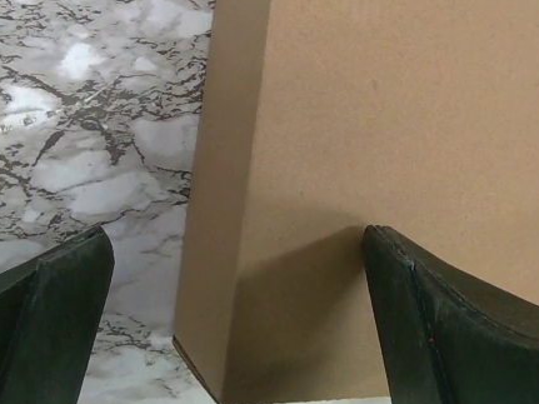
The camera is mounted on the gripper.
How far are the tips of the gripper jaws from the brown cardboard box @ (429, 70)? A rough figure will do.
-> 3 in
